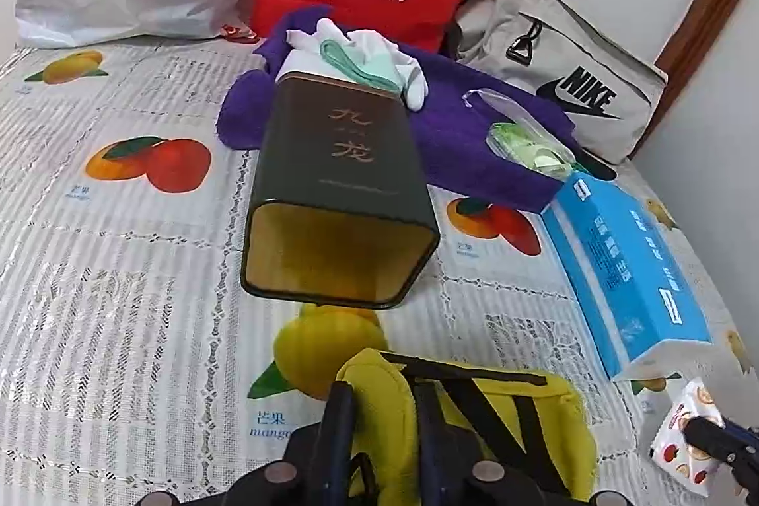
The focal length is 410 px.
Operator: Is the breadth of the dark green box smaller than 5 cm? Answer yes or no.
Robot: no
Operator: Tell me the distance from the camera to the purple towel.
Robot: 28.1 cm
Operator: How far does the camera sit from the dark green box?
Robot: 16.0 cm
Operator: please estimate depth for the grey Nike bag
Robot: 40.8 cm
Operator: What is the depth value of the yellow pouch?
Robot: 14.3 cm
